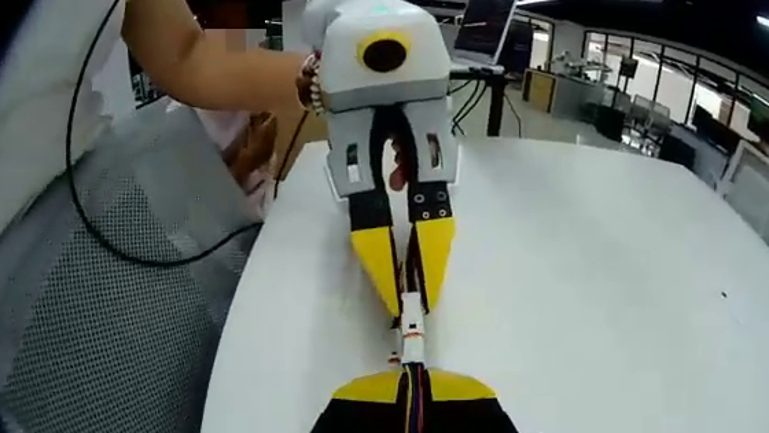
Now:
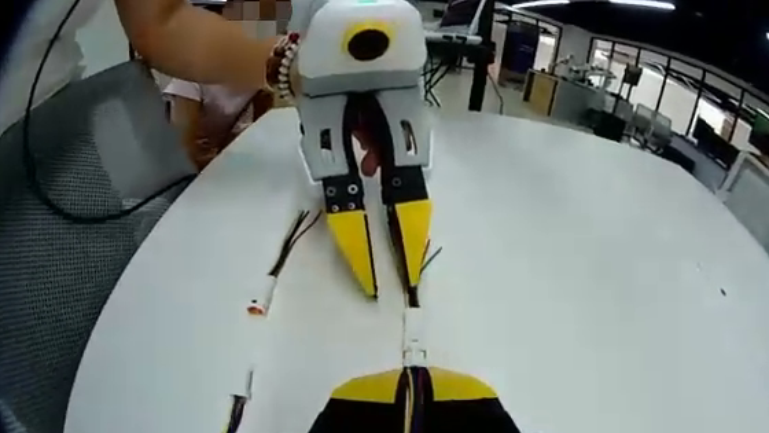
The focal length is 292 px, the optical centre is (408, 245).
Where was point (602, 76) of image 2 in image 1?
[598, 70]
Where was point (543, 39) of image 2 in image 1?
[536, 36]
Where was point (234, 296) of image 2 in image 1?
[362, 344]
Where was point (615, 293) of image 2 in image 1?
[638, 305]
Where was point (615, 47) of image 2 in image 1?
[609, 39]
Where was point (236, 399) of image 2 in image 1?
hidden
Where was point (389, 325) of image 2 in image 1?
[494, 350]
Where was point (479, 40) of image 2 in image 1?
[502, 70]
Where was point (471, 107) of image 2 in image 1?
[490, 132]
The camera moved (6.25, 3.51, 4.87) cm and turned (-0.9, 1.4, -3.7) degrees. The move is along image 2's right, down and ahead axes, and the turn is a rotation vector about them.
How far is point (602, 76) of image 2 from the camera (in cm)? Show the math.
Same point in image 1: (598, 70)
Lens distortion: too large to triangulate
Estimated depth ≈ 386.5 cm
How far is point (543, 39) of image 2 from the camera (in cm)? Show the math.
Same point in image 1: (536, 36)
Lens distortion: too large to triangulate
Estimated depth ≈ 468.6 cm
